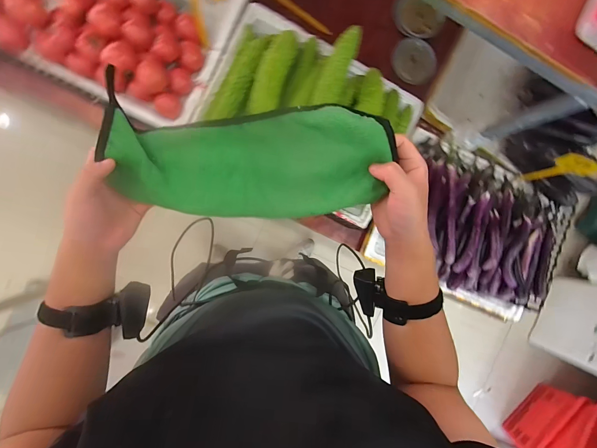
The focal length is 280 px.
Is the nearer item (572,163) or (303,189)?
(303,189)

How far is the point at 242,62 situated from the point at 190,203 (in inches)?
22.04

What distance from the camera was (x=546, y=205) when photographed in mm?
911

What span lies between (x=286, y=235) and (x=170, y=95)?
0.87 metres

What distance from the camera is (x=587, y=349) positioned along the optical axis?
1.45 meters

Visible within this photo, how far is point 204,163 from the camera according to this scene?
36.1 cm

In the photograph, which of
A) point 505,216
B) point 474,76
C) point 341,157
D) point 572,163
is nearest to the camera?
point 341,157

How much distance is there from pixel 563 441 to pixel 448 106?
5.908 feet

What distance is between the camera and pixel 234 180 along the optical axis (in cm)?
36.5

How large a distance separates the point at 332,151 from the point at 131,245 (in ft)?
3.73

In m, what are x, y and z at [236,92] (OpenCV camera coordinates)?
(-0.162, -0.342, 0.746)

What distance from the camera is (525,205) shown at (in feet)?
2.87

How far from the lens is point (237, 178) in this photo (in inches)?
14.34

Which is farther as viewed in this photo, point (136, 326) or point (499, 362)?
point (499, 362)

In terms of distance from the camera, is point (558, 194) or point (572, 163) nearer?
point (572, 163)

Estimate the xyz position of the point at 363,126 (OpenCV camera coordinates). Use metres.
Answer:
(0.071, -0.107, 0.310)

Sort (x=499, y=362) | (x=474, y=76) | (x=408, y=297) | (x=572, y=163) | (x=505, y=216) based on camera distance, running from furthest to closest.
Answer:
(x=499, y=362)
(x=474, y=76)
(x=505, y=216)
(x=572, y=163)
(x=408, y=297)

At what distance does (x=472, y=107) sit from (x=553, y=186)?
365 mm

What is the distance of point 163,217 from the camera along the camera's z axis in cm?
127.4

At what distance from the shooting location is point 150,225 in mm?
1237

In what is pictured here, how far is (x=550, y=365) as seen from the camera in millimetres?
1651

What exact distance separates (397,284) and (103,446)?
1.024 feet

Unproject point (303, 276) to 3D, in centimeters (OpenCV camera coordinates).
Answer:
(0.9, 9.5, 51.2)
